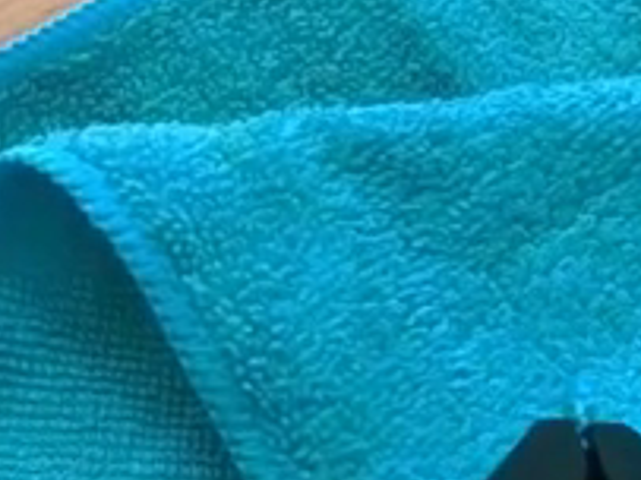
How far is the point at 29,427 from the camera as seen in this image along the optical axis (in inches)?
5.83

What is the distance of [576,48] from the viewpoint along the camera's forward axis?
0.195 metres

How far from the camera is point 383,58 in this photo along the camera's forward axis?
0.186m

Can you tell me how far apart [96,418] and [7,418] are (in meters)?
0.011

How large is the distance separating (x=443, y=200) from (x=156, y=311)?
0.162 ft

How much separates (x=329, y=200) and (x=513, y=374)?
4.0 cm

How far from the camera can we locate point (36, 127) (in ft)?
0.558

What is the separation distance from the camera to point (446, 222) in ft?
0.546

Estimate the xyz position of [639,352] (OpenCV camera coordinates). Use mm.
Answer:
(54, 19, 166)

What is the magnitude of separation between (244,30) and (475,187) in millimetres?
49

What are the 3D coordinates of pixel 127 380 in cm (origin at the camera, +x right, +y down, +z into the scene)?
(-2.7, 2.0, 15.4)

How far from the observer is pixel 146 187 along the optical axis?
0.152 m

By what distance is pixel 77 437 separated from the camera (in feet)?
0.490

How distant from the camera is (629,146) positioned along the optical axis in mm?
173

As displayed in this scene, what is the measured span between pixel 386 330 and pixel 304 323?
1.3cm

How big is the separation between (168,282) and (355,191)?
33 mm

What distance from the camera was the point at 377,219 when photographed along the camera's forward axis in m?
0.164

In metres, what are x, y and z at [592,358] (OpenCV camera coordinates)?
(0.045, 0.020, 0.165)
